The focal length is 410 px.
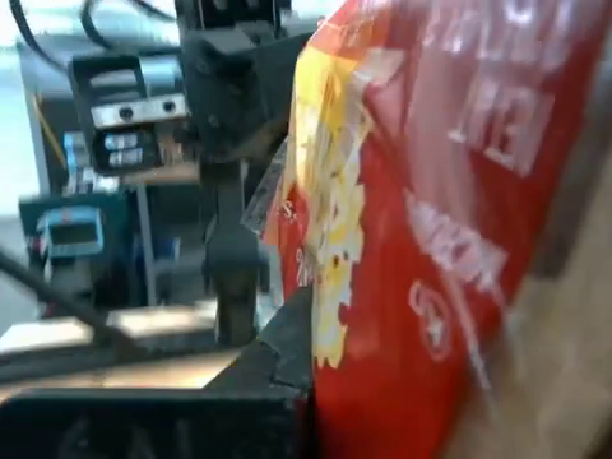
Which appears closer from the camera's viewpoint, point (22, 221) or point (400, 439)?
point (400, 439)

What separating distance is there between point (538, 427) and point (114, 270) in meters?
2.670

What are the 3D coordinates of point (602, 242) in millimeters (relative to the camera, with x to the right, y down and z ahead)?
(30, 1, 44)

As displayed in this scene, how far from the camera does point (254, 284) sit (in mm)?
544

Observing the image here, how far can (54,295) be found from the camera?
46.5 centimetres

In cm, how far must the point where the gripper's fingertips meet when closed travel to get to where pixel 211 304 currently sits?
46.9

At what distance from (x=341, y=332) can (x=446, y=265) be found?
2.3cm

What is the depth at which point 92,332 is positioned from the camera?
0.488 metres

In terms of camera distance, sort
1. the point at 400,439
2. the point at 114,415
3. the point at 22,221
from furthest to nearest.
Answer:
the point at 22,221
the point at 400,439
the point at 114,415

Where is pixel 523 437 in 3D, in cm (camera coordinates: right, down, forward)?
(1.9, 1.9, 3.8)

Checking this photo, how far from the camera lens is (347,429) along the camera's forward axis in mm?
65

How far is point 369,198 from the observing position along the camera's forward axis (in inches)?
2.79

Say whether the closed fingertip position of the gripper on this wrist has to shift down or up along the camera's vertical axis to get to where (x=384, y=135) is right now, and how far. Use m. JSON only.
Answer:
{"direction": "up", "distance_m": 0.035}

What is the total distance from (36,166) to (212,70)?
4.048 m

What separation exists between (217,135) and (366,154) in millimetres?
132

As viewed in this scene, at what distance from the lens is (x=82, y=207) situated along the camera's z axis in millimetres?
2115

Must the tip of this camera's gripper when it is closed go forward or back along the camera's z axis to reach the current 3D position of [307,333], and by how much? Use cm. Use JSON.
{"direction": "back", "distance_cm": 3.3}

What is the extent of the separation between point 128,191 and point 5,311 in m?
1.218

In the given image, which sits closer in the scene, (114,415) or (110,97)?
(114,415)

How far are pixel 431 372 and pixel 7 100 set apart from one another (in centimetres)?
428.1

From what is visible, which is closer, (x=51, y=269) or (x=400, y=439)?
(x=400, y=439)

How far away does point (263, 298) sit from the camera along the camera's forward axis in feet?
1.849

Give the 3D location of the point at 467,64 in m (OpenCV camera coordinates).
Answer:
(0.021, -0.022, 0.056)

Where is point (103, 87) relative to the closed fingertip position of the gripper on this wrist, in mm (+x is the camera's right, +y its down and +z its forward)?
(-102, -89, 85)

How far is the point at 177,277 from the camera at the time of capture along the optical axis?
8.538ft

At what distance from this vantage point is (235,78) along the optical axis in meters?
0.182

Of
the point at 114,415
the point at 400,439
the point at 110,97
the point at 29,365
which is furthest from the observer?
the point at 29,365
